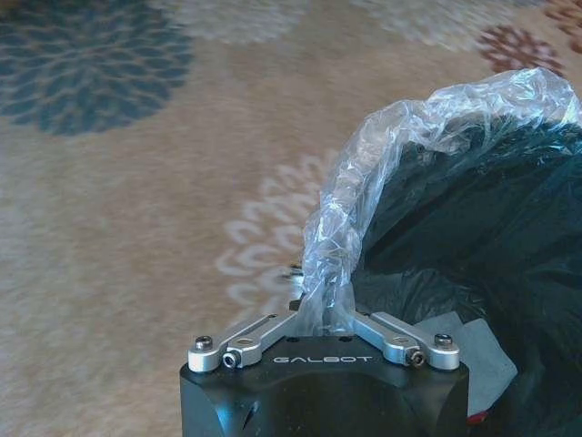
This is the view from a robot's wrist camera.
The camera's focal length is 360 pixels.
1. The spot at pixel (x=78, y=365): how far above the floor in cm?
0.0
